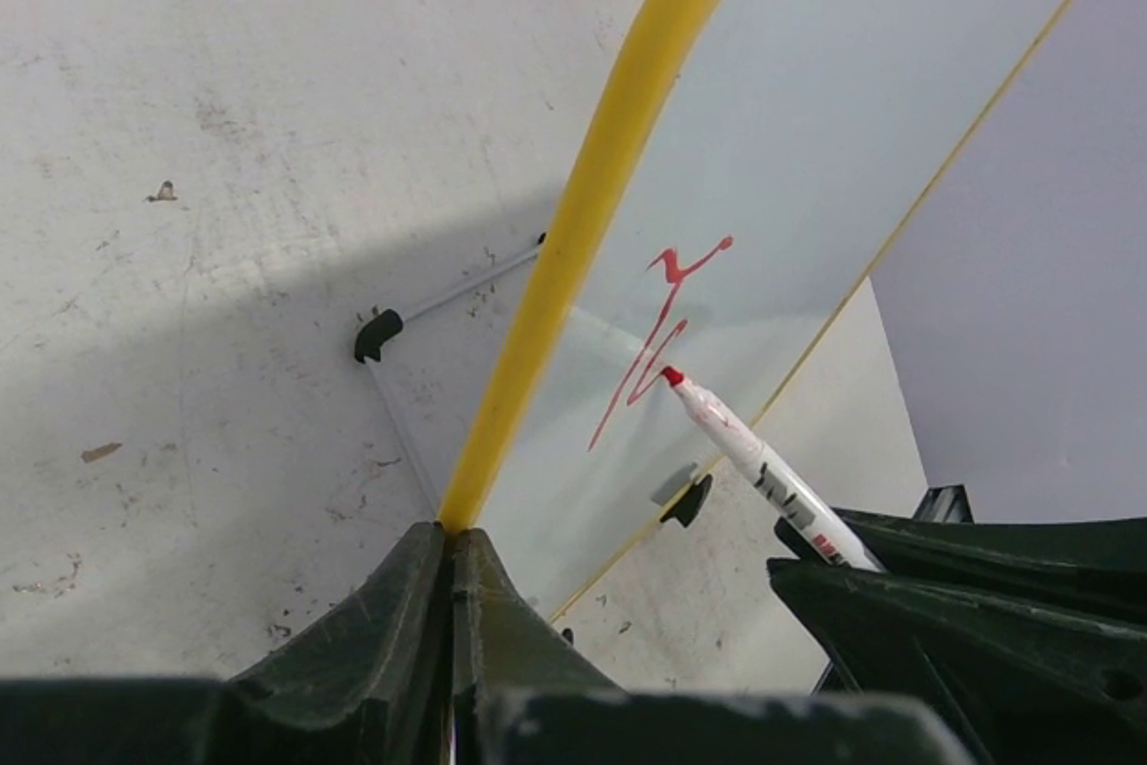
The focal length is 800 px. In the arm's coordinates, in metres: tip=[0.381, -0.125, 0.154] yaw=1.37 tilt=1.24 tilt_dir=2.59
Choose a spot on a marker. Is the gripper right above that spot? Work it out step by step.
Marker: at (811, 515)
Where the gripper would land: (143, 571)
Error right in the image: about 0.112 m
Error up in the image: about 0.014 m
Image right, in the arm's axes = (cos(yaw), sin(yaw)) = (cos(1.37), sin(1.37)) = (0.199, 0.980)
Image up, in the arm's axes = (-sin(yaw), cos(yaw)) = (-0.980, 0.199)
Move = error right * image right + error up * image up = 0.112 * (0.199, 0.980) + 0.014 * (-0.980, 0.199) = (0.009, 0.113) m
Goal = tip + move = (0.381, -0.125) + (0.009, 0.113) = (0.390, -0.012) m
Distance to move = sqrt(0.009^2 + 0.113^2) = 0.113 m
Lined up (within 0.02 m)? 0.113 >= 0.02, so no
